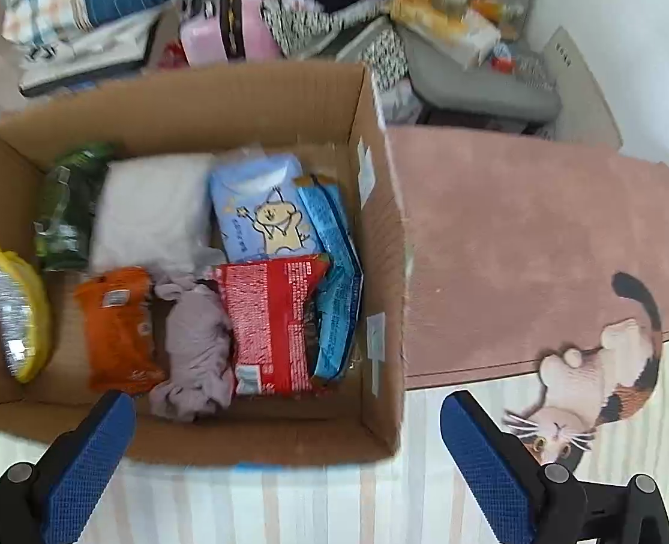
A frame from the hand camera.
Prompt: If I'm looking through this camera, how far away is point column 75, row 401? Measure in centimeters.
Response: 25.2 centimetres.

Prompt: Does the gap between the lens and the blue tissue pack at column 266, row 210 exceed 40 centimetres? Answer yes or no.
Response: No.

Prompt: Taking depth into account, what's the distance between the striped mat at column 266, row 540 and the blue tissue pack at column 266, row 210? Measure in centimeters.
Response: 27.4 centimetres.

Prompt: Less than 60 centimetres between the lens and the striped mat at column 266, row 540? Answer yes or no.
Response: Yes.

